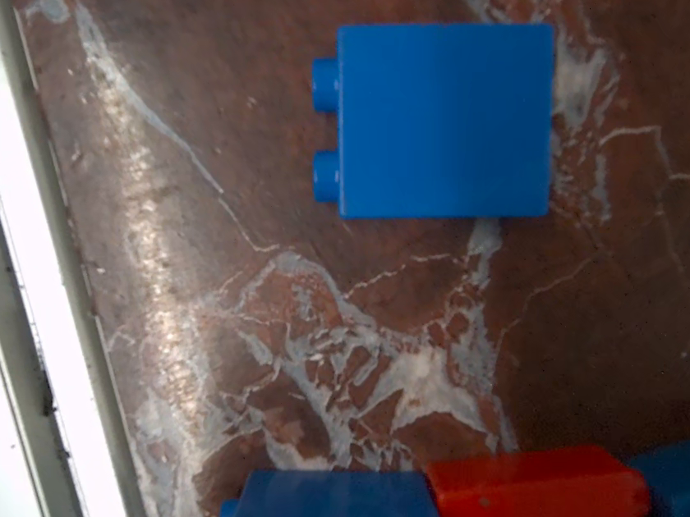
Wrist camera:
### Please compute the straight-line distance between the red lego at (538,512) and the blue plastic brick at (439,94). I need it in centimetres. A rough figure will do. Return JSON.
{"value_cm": 8}

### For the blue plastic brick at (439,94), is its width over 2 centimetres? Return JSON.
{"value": true}

